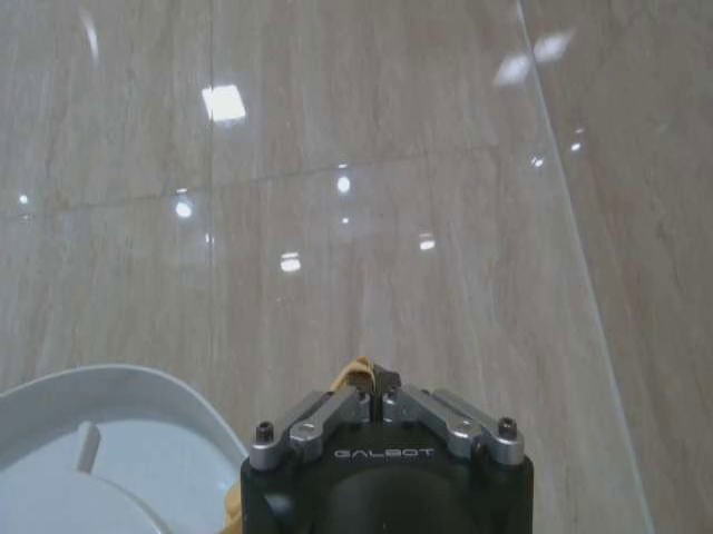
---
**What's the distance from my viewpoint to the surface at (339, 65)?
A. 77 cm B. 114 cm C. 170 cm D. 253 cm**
A

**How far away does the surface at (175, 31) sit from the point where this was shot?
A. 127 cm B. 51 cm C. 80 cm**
C

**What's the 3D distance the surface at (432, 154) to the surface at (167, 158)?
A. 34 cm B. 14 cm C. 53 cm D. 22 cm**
C

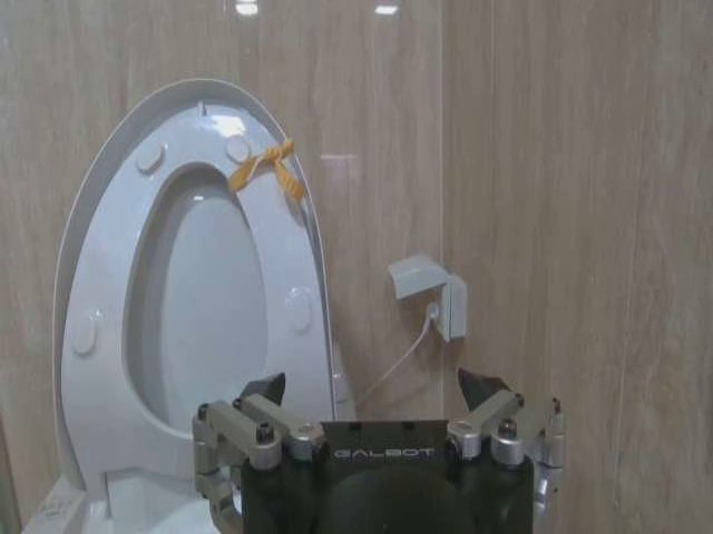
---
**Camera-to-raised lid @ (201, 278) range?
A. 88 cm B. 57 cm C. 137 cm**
B

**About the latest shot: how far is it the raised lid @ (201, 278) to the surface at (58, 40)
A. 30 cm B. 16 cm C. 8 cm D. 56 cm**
D

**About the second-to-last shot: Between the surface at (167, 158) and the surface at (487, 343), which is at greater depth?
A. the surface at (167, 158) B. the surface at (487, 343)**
A

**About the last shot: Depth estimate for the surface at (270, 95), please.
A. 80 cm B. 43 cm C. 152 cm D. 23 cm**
A

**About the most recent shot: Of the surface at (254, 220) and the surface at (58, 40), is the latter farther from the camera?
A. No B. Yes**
B

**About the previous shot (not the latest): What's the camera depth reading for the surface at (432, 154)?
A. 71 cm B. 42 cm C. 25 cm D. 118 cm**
A

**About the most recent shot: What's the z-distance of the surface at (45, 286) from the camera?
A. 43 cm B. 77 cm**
B

